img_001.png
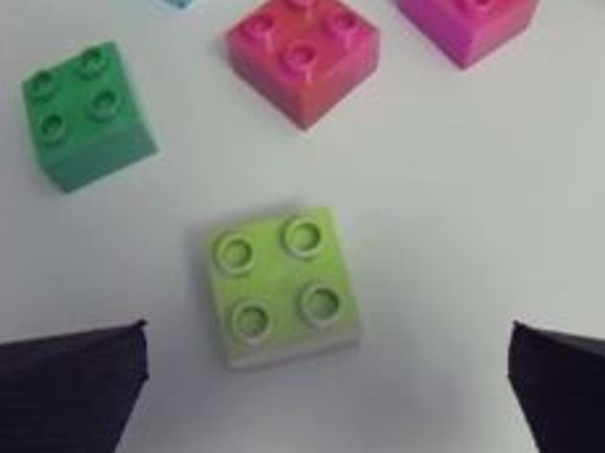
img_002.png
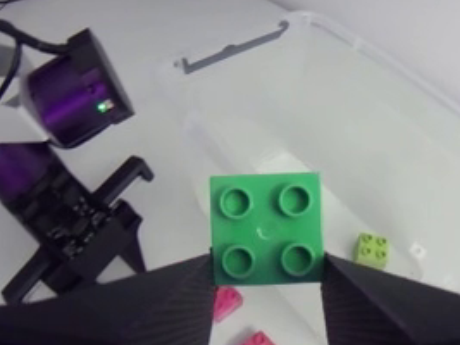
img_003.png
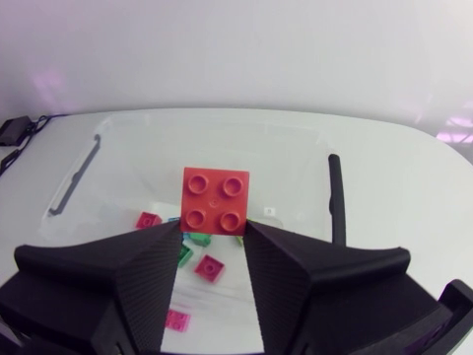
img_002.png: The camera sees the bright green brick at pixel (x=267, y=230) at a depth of 4.0 inches.
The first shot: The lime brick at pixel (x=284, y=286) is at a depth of 5.3 inches.
